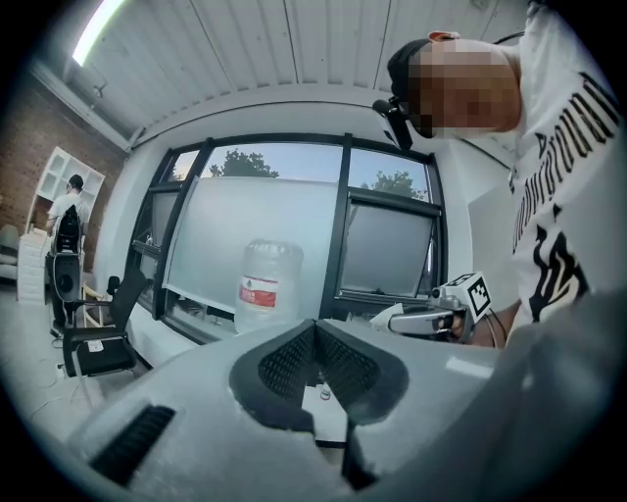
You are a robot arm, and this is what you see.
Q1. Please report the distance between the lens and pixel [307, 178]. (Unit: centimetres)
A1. 127.5 centimetres

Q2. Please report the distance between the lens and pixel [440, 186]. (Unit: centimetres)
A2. 108.0 centimetres

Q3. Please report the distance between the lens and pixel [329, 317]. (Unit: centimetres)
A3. 95.5 centimetres

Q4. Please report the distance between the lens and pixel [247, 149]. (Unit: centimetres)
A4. 142.0 centimetres

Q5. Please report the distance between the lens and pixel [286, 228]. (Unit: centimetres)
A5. 117.7 centimetres

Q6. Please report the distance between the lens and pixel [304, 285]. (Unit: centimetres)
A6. 109.0 centimetres

